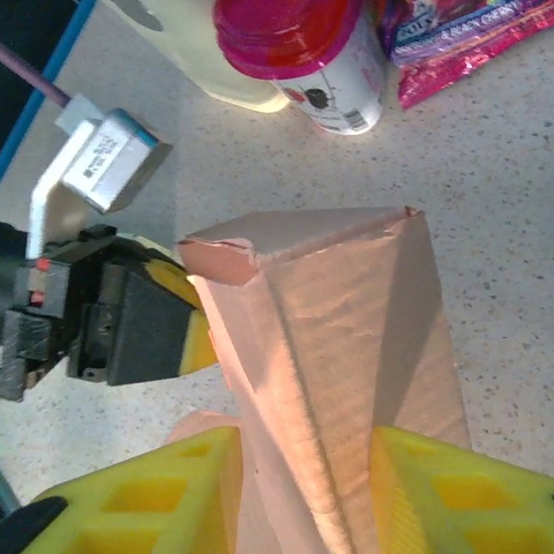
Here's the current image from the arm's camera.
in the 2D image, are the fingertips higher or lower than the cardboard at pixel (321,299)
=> lower
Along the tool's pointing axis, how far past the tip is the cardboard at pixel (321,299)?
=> 0.7 cm
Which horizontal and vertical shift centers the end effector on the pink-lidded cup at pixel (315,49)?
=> right by 0.7 cm, up by 7.8 cm
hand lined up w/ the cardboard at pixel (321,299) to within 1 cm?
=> no
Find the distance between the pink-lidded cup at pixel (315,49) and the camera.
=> 24.1 cm
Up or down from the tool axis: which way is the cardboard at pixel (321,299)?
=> up
